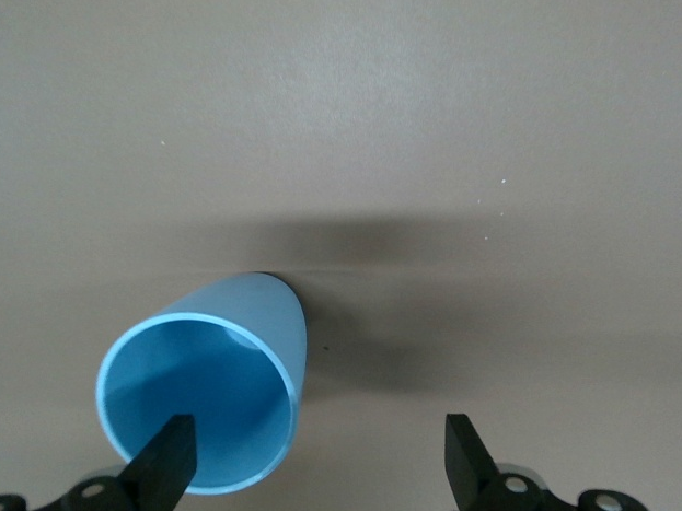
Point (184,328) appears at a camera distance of 23.1cm.
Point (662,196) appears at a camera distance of 23.9cm.
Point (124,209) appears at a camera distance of 25.5cm.
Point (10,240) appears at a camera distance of 26.3cm.
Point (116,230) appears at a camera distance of 25.9cm.
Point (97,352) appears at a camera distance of 28.1cm.
